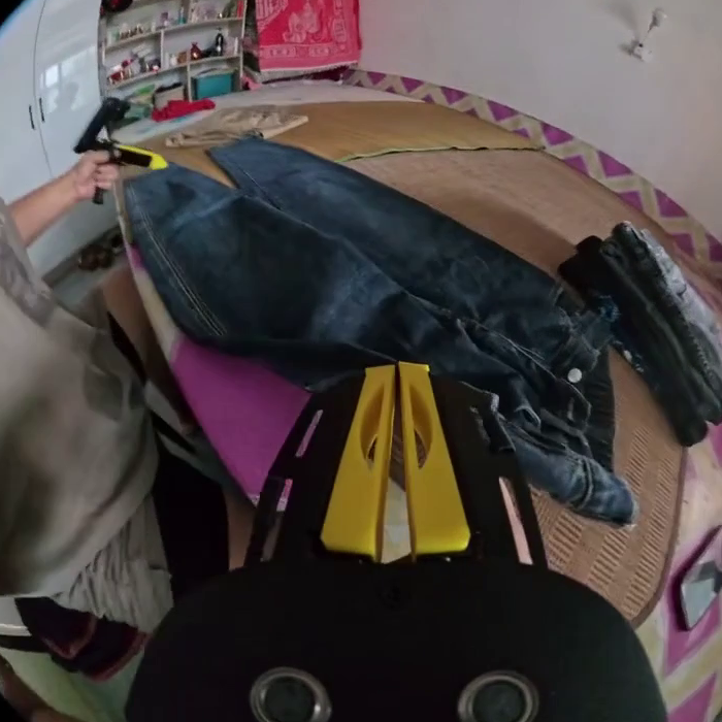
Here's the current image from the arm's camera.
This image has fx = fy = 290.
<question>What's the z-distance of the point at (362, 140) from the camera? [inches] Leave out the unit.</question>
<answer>50.8</answer>
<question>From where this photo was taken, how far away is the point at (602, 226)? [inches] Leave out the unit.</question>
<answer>46.2</answer>
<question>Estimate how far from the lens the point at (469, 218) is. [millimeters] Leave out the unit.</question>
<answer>946</answer>
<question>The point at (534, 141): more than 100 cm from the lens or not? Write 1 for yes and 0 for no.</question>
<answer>1</answer>
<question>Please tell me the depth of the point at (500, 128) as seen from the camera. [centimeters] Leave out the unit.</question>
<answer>198.3</answer>
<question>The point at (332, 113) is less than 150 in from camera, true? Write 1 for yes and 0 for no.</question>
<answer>1</answer>
